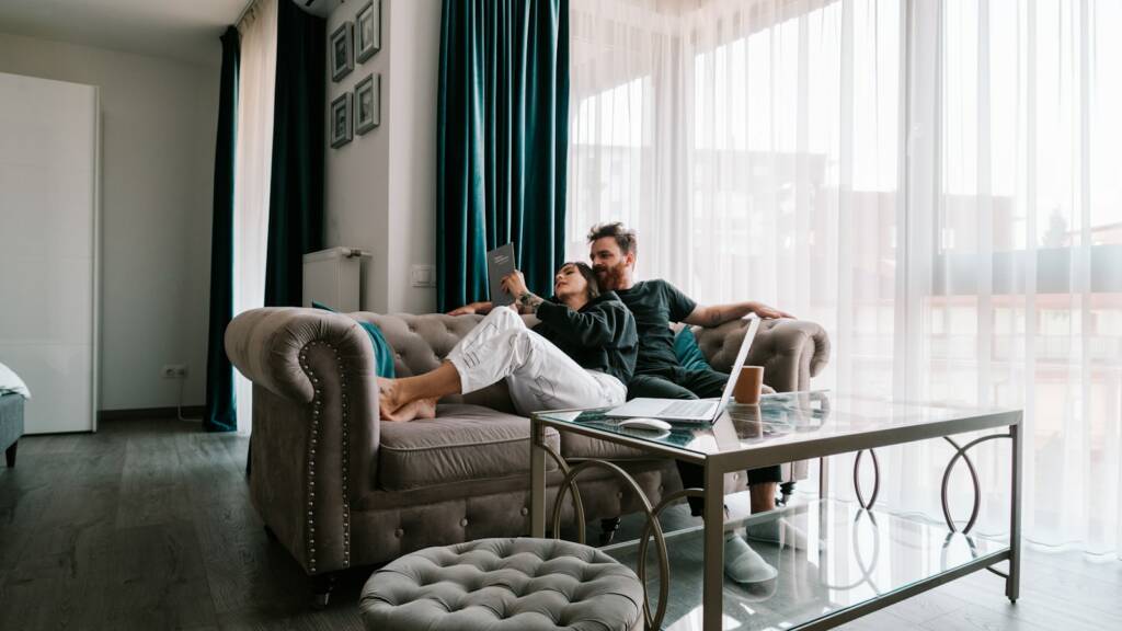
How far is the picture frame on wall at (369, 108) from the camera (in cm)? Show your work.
Edge pixels: (367, 76), (367, 132)
Real size: about 26.4 cm
Apparent size = 132 - 76 = 56 px
Focal length: about 710 px
Depth = focal length * real size / apparent size = 710 * 26.4 / 56 = 334.7 cm
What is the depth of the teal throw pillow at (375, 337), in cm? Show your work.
Edge pixels: (315, 301), (387, 378)
Real size: about 34.3 cm
Apparent size = sqrt((387 - 315)^2 + (378 - 301)^2) = 105 px
Depth = focal length * real size / apparent size = 710 * 34.3 / 105 = 231.9 cm
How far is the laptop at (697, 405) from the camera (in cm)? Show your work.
Edge pixels: (613, 416), (760, 318)
Real size: about 38.7 cm
Apparent size = sqrt((760 - 613)^2 + (416 - 318)^2) = 177 px
Depth = focal length * real size / apparent size = 710 * 38.7 / 177 = 155.2 cm
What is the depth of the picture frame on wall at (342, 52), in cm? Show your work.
Edge pixels: (341, 24), (341, 79)
Real size: about 28.1 cm
Apparent size = 79 - 24 = 55 px
Depth = focal length * real size / apparent size = 710 * 28.1 / 55 = 362.7 cm
